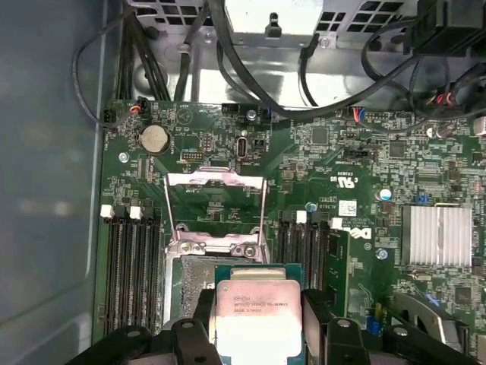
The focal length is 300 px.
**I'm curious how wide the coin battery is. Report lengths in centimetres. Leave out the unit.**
2.3

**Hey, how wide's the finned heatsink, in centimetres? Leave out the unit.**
4.7

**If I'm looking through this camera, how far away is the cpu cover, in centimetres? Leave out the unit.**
22.2

